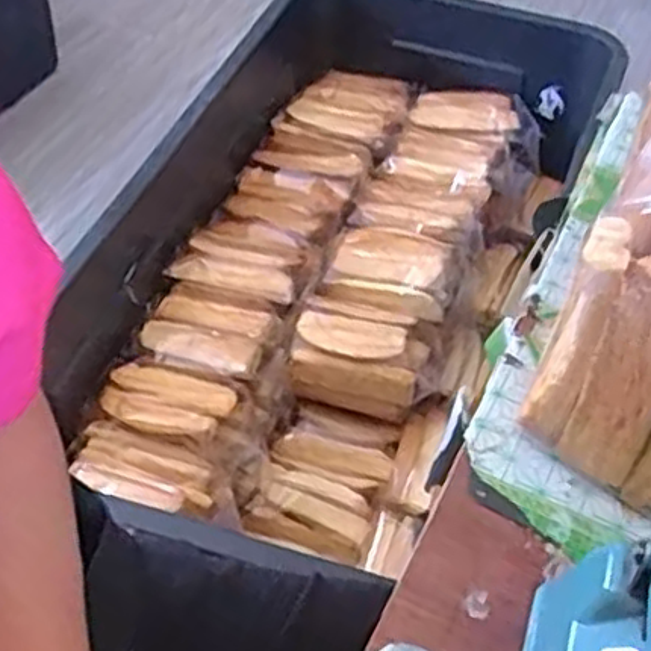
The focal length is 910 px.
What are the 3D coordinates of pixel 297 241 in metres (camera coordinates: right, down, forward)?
(-0.031, -0.105, 1.169)

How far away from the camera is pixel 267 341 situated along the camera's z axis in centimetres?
106.0

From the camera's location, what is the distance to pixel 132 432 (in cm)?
96.9

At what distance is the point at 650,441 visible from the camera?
43.7 centimetres

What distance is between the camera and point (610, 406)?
1.444ft

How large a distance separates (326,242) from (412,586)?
2.532ft

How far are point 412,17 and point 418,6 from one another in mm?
17

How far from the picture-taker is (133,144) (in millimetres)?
1781

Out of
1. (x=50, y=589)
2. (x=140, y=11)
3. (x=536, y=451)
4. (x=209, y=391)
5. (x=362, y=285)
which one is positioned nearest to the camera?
(x=50, y=589)

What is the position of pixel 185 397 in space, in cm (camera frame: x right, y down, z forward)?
(-14.6, 7.9, 99.4)

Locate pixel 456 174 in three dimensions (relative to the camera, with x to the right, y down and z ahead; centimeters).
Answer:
(18.3, -20.6, 124.6)

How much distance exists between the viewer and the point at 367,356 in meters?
1.051

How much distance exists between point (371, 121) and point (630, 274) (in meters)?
0.995

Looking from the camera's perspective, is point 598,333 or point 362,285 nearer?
point 598,333

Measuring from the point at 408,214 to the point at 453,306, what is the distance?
0.155 meters

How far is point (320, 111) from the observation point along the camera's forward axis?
4.475ft

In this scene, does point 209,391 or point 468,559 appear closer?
point 468,559

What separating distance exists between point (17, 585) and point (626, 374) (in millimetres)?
281

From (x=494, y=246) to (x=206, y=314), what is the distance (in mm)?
446

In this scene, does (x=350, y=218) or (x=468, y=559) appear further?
(x=350, y=218)

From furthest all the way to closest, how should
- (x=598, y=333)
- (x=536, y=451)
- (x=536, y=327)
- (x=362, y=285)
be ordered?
1. (x=362, y=285)
2. (x=536, y=327)
3. (x=536, y=451)
4. (x=598, y=333)

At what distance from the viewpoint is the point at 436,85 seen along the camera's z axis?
1.401 metres

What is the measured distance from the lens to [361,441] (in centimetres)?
110.5
